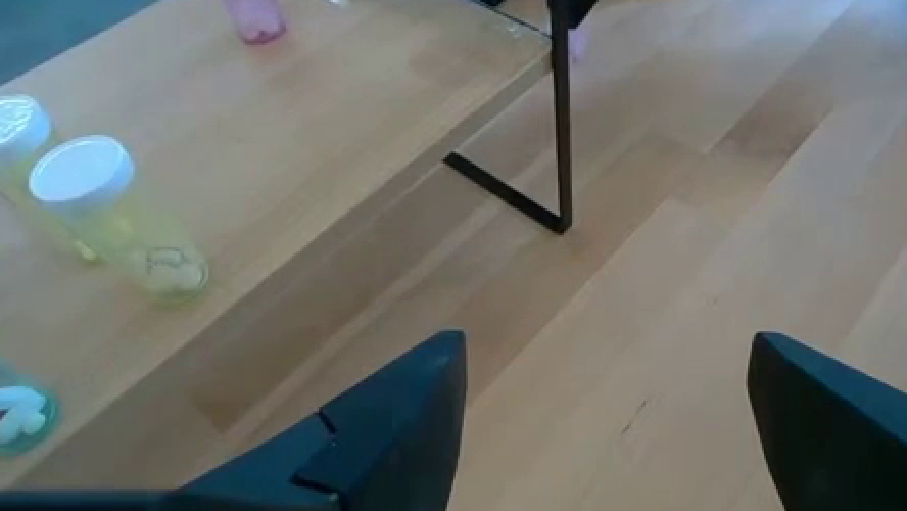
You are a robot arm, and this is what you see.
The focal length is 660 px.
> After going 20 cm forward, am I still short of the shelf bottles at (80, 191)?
No.
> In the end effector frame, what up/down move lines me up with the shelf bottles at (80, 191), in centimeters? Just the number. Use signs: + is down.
-0.9
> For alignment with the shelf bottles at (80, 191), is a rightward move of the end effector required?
No.
